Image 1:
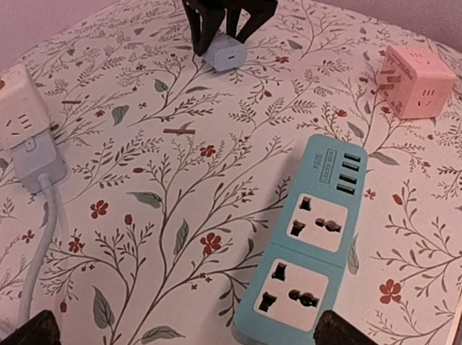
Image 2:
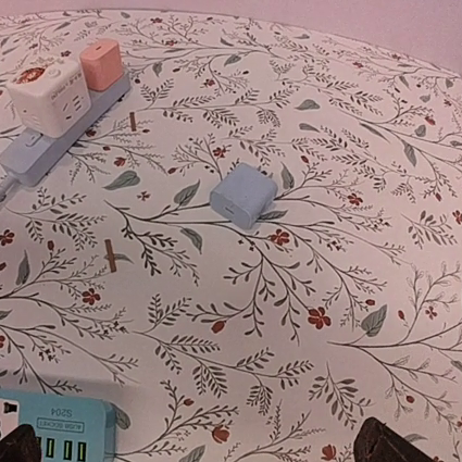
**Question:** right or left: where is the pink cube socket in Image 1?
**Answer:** Right

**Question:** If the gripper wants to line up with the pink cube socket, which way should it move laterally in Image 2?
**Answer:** Left

